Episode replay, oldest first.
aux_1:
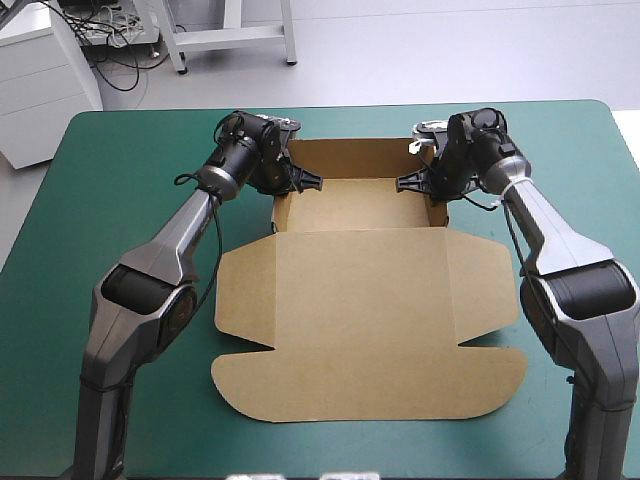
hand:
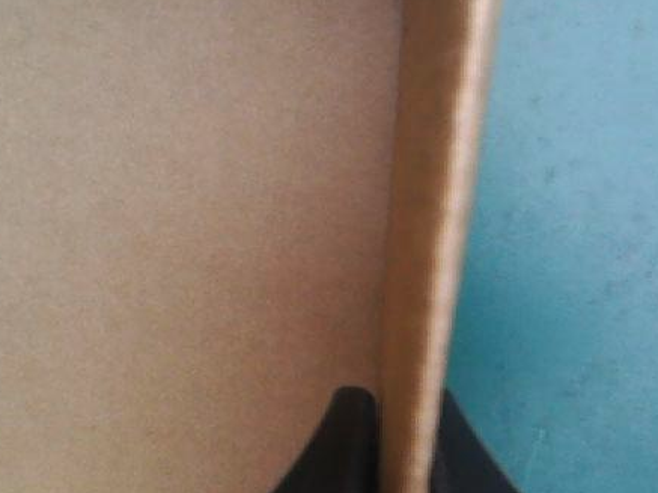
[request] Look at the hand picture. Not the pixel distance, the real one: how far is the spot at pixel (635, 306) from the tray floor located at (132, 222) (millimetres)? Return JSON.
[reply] {"value_mm": 118}
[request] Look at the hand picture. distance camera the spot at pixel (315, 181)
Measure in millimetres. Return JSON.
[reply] {"value_mm": 161}
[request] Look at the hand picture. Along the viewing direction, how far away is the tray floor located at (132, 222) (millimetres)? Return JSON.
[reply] {"value_mm": 168}
